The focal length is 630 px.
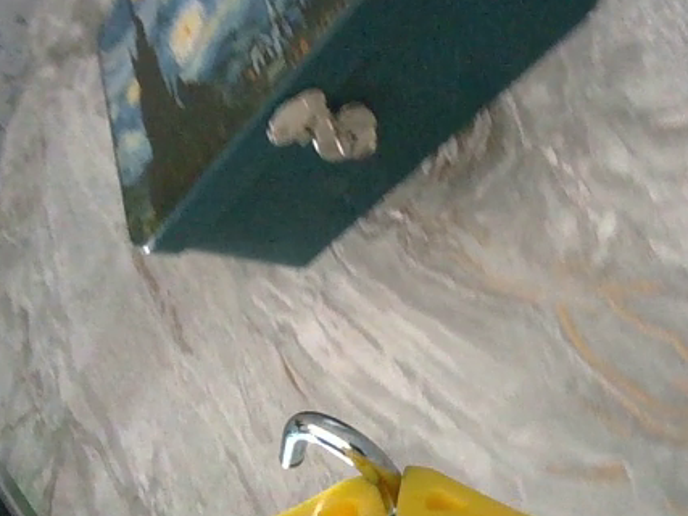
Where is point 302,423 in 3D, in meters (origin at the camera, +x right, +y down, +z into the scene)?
(-0.006, 0.025, 0.096)

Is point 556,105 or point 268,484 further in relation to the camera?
point 268,484

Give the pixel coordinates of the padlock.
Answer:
[334, 428]

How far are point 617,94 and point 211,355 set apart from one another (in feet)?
0.74

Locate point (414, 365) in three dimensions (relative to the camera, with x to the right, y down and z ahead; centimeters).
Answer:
(2.6, 3.9, 22.7)

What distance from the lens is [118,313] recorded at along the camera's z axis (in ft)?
1.33

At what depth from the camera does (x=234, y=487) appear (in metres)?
0.29

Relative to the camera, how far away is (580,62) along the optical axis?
0.20m

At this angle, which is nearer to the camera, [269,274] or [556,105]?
[556,105]

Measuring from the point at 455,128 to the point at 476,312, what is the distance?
0.07 metres

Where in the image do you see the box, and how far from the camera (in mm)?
(414, 42), 184 mm

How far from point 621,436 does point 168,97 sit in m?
0.19

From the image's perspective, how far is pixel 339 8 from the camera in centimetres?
16.9

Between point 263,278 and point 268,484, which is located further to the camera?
point 263,278

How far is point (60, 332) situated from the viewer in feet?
1.54

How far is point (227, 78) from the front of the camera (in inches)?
8.04

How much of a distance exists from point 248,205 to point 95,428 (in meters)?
0.25

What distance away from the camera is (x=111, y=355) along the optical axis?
0.41m

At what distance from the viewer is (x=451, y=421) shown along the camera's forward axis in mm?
212
